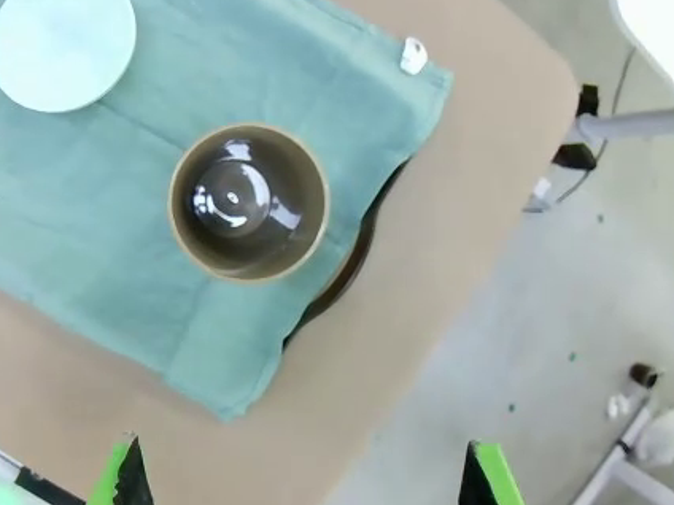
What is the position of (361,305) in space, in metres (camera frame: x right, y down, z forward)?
(0.021, 0.045, 0.491)

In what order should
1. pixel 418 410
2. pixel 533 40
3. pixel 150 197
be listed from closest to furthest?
pixel 150 197 → pixel 533 40 → pixel 418 410

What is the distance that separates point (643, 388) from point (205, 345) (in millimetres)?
1615

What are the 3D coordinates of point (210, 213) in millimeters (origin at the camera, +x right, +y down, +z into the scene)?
(-92, -29, 414)

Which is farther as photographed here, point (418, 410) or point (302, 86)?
point (418, 410)

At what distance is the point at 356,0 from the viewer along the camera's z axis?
1.526 feet

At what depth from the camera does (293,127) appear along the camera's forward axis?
0.452 m

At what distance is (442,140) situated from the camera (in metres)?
0.493

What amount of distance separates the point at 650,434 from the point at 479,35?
150.8cm

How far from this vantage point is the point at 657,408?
5.356ft

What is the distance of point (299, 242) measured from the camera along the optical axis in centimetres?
33.4

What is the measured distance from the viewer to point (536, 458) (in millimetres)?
1547

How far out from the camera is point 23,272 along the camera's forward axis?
0.407m

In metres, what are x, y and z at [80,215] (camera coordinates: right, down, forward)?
(-0.201, -0.032, 0.422)

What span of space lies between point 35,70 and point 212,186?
0.159 meters

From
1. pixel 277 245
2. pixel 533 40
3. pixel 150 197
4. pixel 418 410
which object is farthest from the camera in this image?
pixel 418 410

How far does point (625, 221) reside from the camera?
1.529 m

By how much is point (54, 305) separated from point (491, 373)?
4.180ft

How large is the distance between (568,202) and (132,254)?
1.316m

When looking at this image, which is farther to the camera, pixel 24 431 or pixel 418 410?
pixel 418 410

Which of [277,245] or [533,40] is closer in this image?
[277,245]

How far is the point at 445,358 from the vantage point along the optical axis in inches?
56.93

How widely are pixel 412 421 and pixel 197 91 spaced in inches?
47.31
